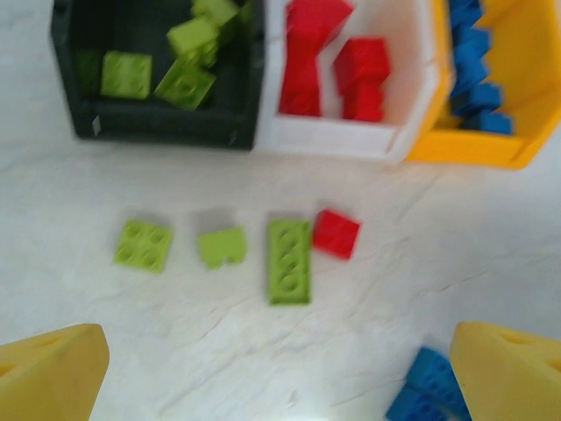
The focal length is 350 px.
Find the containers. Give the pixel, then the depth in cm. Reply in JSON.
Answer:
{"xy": [324, 140], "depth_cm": 25.5}

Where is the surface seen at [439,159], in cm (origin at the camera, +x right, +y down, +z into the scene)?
(13.4, -4.3, 28.0)

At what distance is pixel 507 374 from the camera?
72mm

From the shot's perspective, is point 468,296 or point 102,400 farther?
point 468,296

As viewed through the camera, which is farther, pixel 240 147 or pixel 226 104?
pixel 226 104

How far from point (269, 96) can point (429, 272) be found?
20.0 centimetres

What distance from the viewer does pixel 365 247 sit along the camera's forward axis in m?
0.29

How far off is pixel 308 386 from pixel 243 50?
256mm

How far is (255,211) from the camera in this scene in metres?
0.27

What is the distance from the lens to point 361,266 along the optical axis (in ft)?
0.93

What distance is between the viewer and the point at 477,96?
0.30 m

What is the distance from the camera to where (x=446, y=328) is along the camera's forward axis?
290 mm

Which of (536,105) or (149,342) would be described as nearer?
(149,342)

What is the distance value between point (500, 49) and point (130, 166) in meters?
0.35

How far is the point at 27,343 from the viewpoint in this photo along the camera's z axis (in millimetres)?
77

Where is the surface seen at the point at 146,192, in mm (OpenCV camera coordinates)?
(-97, -14, 258)

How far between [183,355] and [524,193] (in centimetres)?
34.3

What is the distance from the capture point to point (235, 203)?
0.889ft
